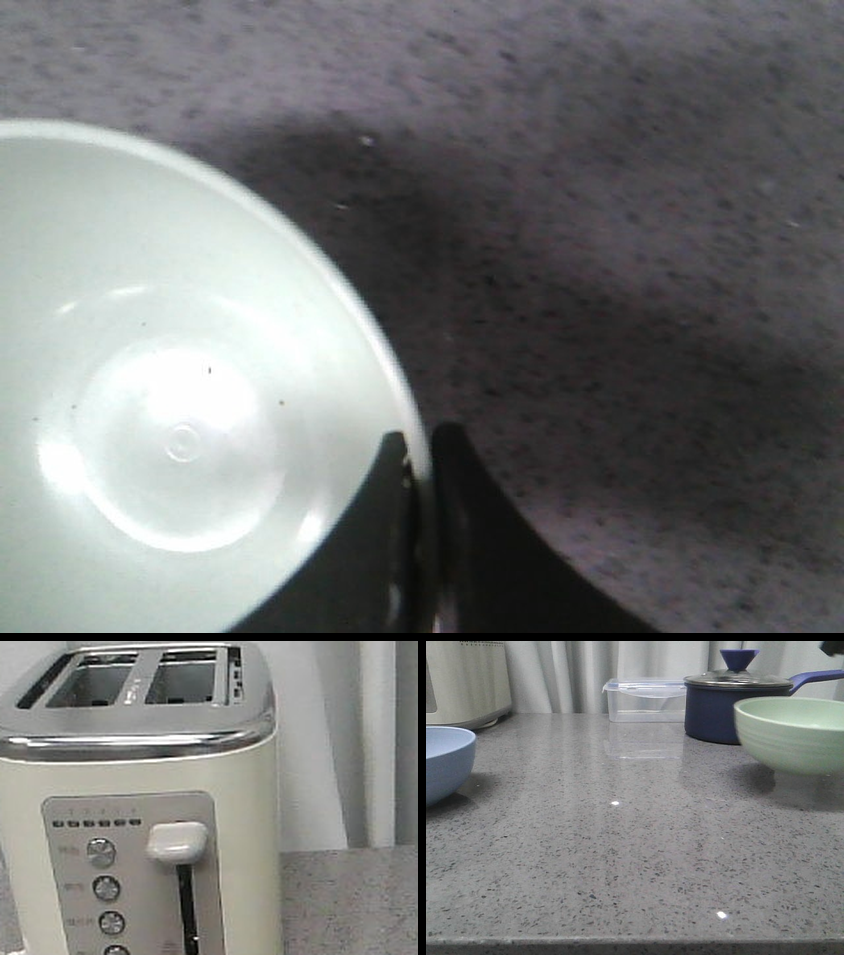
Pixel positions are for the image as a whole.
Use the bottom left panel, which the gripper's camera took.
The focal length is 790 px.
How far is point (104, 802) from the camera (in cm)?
38.2
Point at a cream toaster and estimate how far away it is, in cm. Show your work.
Pixel: (147, 841)
Edge pixels: (0, 841), (276, 828)
Size in the image = √((276 - 0)² + (841 - 828)²) = 276 px
True size ≈ 14.1 cm
Depth = focal length · true size / size in the image = 790 · 14.1 / 276 = 40.4 cm
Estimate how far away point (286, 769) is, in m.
0.647
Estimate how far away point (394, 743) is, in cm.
65.1
